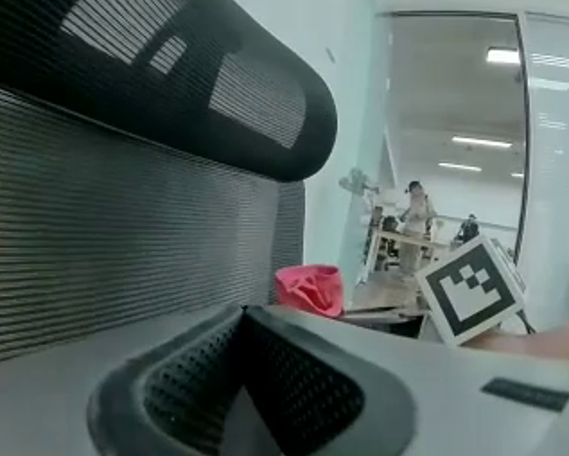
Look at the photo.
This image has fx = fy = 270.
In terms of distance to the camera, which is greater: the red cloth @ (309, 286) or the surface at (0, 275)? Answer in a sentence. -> Depth comparison of the red cloth @ (309, 286) and the surface at (0, 275): the farther is the red cloth @ (309, 286).
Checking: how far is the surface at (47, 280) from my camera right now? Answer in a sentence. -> The distance between the lens and the surface at (47, 280) is 5.5 inches.
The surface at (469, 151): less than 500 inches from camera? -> Yes
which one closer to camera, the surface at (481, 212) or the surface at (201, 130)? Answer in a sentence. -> Of the surface at (481, 212) and the surface at (201, 130), nearest the camera position is the surface at (201, 130).
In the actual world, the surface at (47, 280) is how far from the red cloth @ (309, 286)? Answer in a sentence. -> From the surface at (47, 280) to the red cloth @ (309, 286) it is 8.8 inches.
